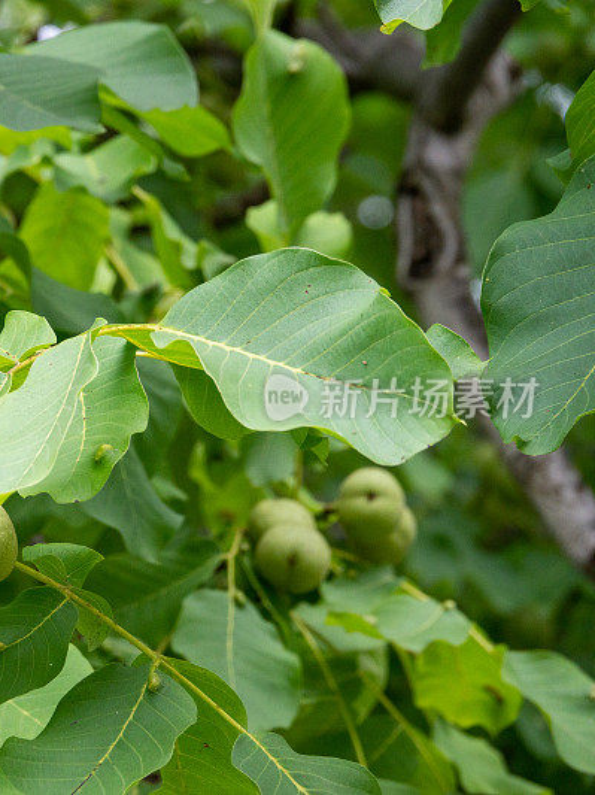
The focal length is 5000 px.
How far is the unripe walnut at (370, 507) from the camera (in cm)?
267.1
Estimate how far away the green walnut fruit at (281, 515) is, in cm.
264.9
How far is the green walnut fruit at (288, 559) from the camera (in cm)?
261.2
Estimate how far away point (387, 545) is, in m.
2.68
